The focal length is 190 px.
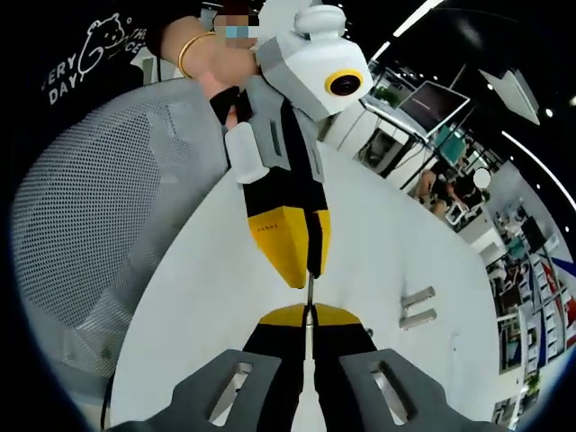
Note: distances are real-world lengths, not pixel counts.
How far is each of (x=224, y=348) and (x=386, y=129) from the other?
2055mm

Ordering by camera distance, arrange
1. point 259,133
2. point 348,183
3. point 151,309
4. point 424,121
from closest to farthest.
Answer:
1. point 259,133
2. point 151,309
3. point 348,183
4. point 424,121

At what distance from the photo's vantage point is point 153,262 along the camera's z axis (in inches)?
8.23

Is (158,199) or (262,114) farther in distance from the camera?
(158,199)

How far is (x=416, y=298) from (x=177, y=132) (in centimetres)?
43.8

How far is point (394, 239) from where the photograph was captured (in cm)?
37.8

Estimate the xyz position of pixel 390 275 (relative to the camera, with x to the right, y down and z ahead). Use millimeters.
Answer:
(163, 101, 308)

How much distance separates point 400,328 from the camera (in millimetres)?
246

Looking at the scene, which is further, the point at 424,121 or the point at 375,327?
the point at 424,121

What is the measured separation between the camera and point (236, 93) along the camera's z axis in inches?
4.54

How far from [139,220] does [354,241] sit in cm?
33.2

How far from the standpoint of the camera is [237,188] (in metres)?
0.288

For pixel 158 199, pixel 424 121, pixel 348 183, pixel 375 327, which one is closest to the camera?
pixel 158 199

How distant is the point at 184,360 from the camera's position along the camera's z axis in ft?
0.411

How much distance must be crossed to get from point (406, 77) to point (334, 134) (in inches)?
142.87

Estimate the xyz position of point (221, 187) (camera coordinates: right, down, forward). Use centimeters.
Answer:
(-12.1, -5.0, 27.7)

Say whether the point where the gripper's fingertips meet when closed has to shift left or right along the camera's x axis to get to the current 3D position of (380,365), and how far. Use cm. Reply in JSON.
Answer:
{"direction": "right", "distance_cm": 2.4}

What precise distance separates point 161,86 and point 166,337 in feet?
0.932

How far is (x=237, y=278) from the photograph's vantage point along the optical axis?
207mm

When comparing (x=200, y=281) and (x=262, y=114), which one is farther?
(x=200, y=281)

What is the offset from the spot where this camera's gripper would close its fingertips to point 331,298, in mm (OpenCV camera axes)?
(38, 43, 114)

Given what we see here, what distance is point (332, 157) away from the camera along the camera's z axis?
1.564ft

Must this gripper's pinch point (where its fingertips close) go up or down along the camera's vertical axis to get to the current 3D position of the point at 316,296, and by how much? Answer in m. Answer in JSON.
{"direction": "down", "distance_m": 0.037}

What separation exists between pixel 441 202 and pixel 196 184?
2.284 meters

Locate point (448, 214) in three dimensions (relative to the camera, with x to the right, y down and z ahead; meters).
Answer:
(1.766, -0.065, 1.772)

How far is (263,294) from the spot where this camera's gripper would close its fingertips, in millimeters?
98

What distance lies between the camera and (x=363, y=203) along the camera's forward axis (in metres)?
0.405
